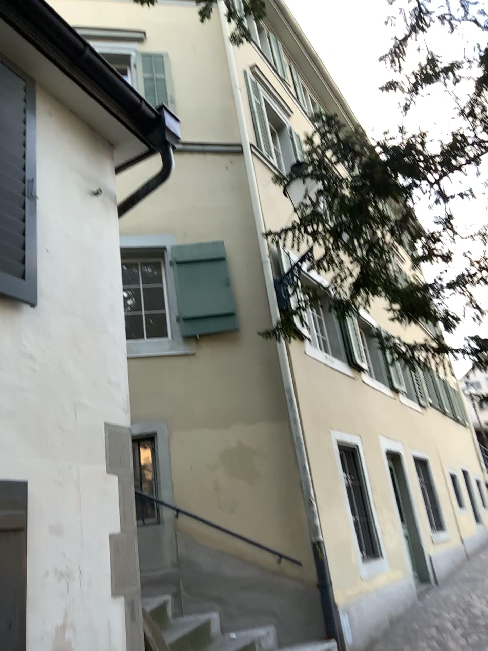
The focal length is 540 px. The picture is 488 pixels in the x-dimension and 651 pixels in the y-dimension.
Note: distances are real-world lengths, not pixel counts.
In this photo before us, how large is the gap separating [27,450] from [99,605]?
88 cm

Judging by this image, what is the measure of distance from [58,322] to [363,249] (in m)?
1.80

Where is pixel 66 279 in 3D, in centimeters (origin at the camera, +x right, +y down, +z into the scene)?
(-110, -27, 334)

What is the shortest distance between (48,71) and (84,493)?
270cm

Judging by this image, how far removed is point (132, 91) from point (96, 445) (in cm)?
258

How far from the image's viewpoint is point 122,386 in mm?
3443

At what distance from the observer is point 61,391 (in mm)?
3000

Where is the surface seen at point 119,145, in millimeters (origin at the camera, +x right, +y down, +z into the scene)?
(-984, -1401, 4266)

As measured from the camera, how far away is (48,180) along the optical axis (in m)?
3.46

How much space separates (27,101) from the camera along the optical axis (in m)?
3.42

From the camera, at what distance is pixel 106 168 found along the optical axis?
13.6ft

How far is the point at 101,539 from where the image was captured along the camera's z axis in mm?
2939

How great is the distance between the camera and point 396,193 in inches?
124

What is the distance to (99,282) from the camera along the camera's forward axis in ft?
11.9

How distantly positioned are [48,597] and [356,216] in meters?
2.50

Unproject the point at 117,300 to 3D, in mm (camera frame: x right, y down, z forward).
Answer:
(-871, -161, 3703)

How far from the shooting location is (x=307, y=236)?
3.02 metres
